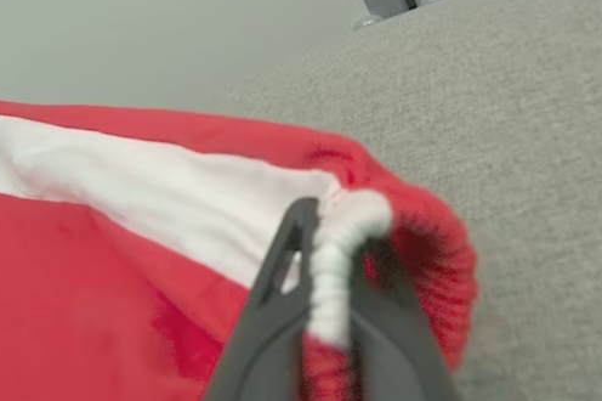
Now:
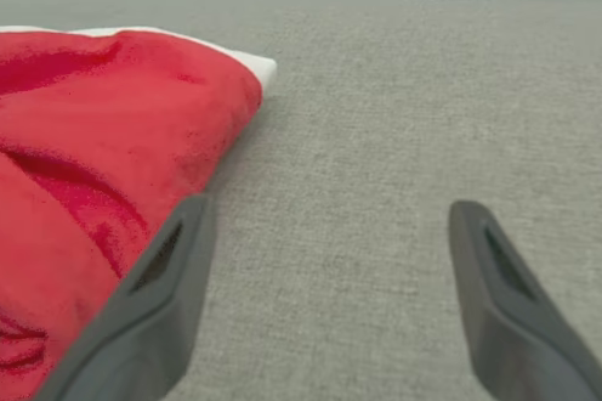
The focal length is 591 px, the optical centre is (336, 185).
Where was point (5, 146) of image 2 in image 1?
moved
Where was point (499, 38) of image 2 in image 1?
[412, 65]
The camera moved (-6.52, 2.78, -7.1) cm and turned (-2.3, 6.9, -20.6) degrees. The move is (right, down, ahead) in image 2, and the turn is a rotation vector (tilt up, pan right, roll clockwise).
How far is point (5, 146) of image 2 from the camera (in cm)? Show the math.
Match in image 1: it moved, so can't triangulate
Depth by eye: about 17.3 cm
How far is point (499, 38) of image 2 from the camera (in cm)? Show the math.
Match in image 1: (412, 65)
Lens distortion: small
Corrected for the turn = (412, 65) rotated by (2.3, -6.9, 20.6) degrees = (384, 64)
Disparity in x = 384 - 499 = -115 px
Pixels from centre = 384 - 336 = 48 px
Depth = (focal length * move right - pixels from centre * move ahead) / disparity = (591 * (-6.52) - 48 * (-7.1)) / (-115) = (-3853.32 - (-340.8)) / (-115) = -3512.52 / (-115) = 30.5 cm
